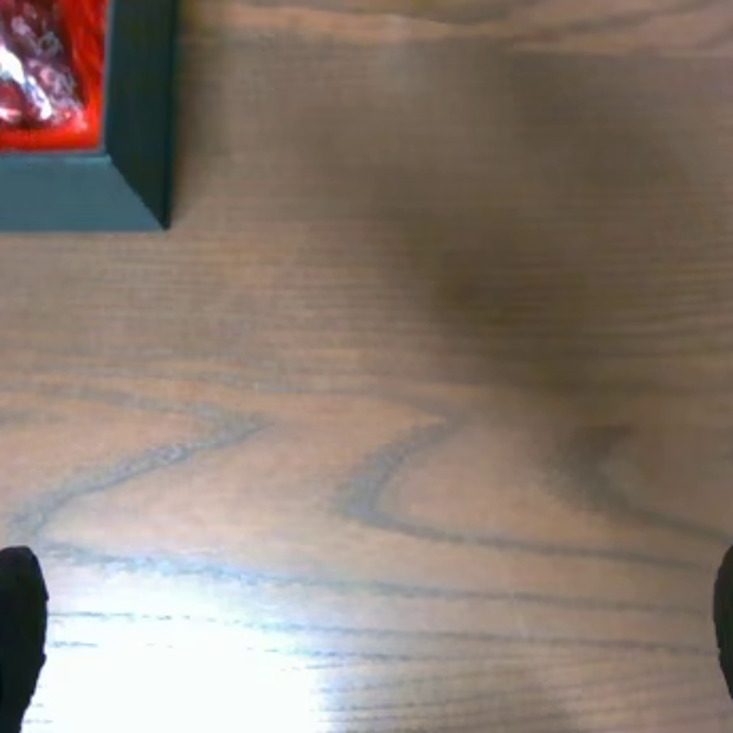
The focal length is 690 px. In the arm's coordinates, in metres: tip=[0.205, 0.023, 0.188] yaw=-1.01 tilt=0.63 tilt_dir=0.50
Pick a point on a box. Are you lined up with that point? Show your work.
Box: pixel (94, 190)
Spot straight below the gripper: (353, 526)
Offset right in the picture ≈ -0.099 m
Offset up in the picture ≈ 0.125 m
Picture right, in the arm's axes = (cos(yaw), sin(yaw)) = (cos(-1.01), sin(-1.01)) = (0.532, -0.847)
Picture up, in the arm's axes = (-sin(yaw), cos(yaw)) = (0.847, 0.532)
Move = offset right × picture right + offset up × picture up = -0.099 × (0.532, -0.847) + 0.125 × (0.847, 0.532) = (0.053, 0.150) m
New position = tip + move = (0.205, 0.023) + (0.053, 0.150) = (0.258, 0.173) m
Distance to move = √(0.053² + 0.150²) = 0.159 m
Lined up (within 0.02 m)? 0.159 ≥ 0.02, so no
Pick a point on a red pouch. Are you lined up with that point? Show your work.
Red pouch: pixel (15, 79)
Spot straight below the gripper: (353, 526)
Offset right in the picture ≈ -0.137 m
Offset up in the picture ≈ 0.175 m
Picture right, in the arm's axes = (cos(yaw), sin(yaw)) = (cos(-1.01), sin(-1.01)) = (0.532, -0.847)
Picture up, in the arm's axes = (-sin(yaw), cos(yaw)) = (0.847, 0.532)
Move = offset right × picture right + offset up × picture up = -0.137 × (0.532, -0.847) + 0.175 × (0.847, 0.532) = (0.075, 0.209) m
New position = tip + move = (0.205, 0.023) + (0.075, 0.209) = (0.280, 0.232) m
Distance to move = √(0.075² + 0.209²) = 0.222 m
Lined up (within 0.02 m)? 0.222 ≥ 0.02, so no
